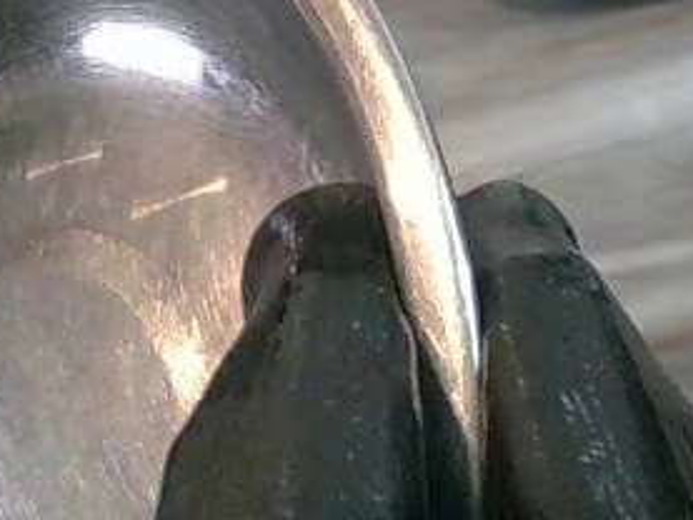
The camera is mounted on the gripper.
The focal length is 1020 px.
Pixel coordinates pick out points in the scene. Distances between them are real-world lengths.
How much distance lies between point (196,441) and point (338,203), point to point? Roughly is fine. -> They're about 3 cm apart.
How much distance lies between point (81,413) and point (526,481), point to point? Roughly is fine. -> They're about 9 cm apart.
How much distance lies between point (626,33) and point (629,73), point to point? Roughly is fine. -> They're about 3 cm apart.
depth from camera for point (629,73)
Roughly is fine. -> Roughly 33 cm from the viewpoint.
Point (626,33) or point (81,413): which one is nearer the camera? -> Point (81,413) is closer to the camera.
